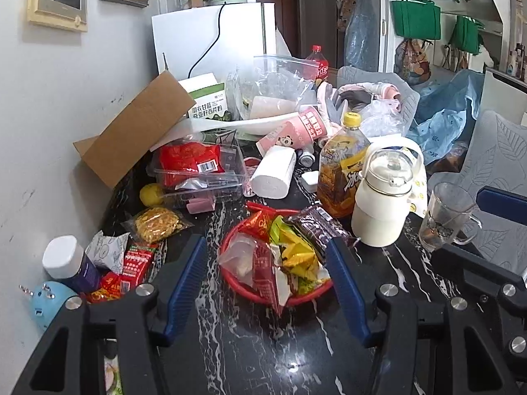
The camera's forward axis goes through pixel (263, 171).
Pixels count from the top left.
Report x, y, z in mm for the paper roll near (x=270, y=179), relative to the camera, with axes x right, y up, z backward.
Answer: (14, -9, -518)
